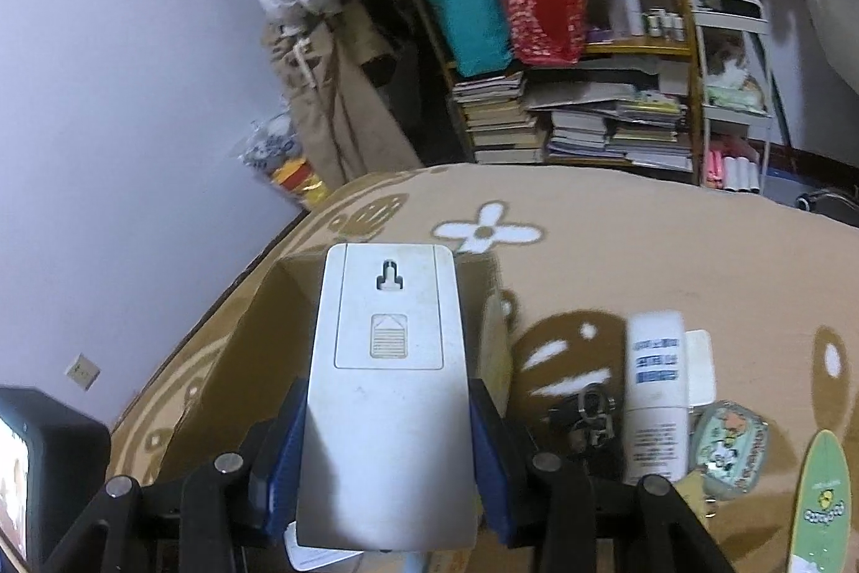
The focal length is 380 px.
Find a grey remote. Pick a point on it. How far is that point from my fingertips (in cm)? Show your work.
Where the fingertips would meet: pixel (389, 396), depth ≈ 12.9 cm
Grey remote: pixel (387, 393), depth ≈ 10.7 cm
Ahead = object depth − fingertip depth = 10.7 − 12.9 = -2.2 cm
Right of the fingertips ≈ -0.1 cm
Down from the fingertips ≈ -0.7 cm
Distance = √(ahead² + right² + down²) = √((-2.2)² + (-0.1)² + (-0.7)²) = 2.3 cm
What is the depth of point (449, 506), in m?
0.093
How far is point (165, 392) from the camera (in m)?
0.402
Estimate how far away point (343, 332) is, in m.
0.119
